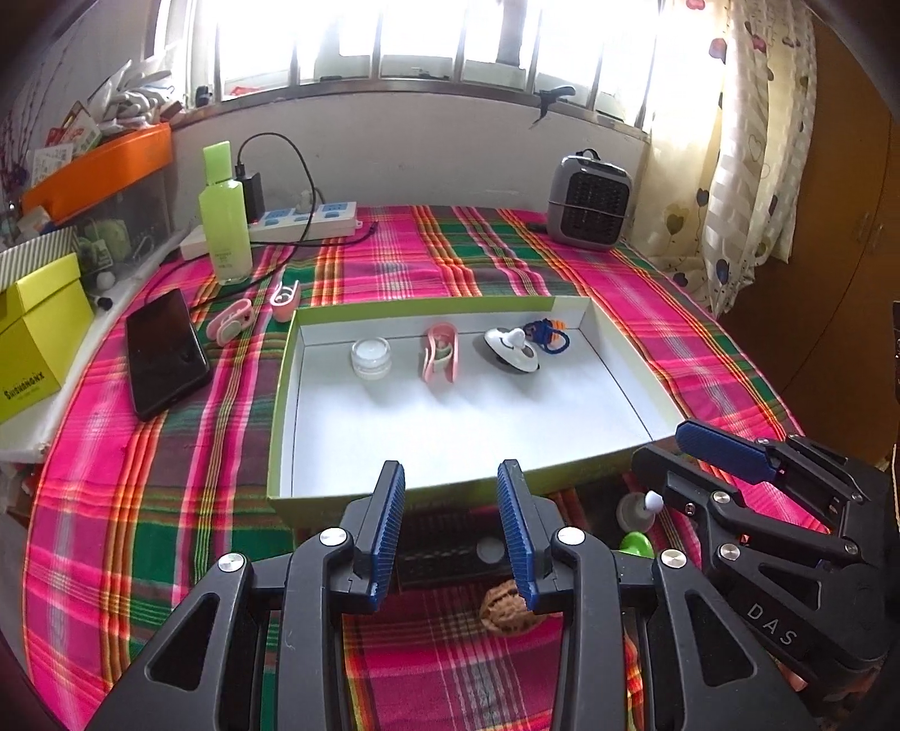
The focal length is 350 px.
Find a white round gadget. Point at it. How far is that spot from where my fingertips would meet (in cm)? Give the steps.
Where the fingertips would meet: pixel (449, 472), depth ≈ 13.1 cm
White round gadget: pixel (512, 349), depth ≈ 23.5 cm
Forward = object depth − fingertip depth = 23.5 − 13.1 = 10.4 cm
Right of the fingertips ≈ 4.3 cm
Down from the fingertips ≈ -5.7 cm
Distance = √(forward² + right² + down²) = √(10.4² + 4.3² + (-5.7)²) = 12.6 cm
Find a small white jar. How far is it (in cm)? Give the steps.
Position in the image: (370, 357)
Edges: (368, 338), (374, 380)
Span in pixels = √((374 − 368)² + (380 − 338)²) = 42 px
Real span ≈ 2.9 cm
Depth = focal length × real span ÷ span in pixels = 350 × 2.9 ÷ 42 = 24.2 cm
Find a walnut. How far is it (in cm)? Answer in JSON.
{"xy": [503, 613], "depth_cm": 11.9}
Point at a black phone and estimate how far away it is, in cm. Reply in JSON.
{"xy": [163, 351], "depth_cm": 21.8}
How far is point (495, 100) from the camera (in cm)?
45.6
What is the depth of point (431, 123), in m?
0.472
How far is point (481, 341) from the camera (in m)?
0.270
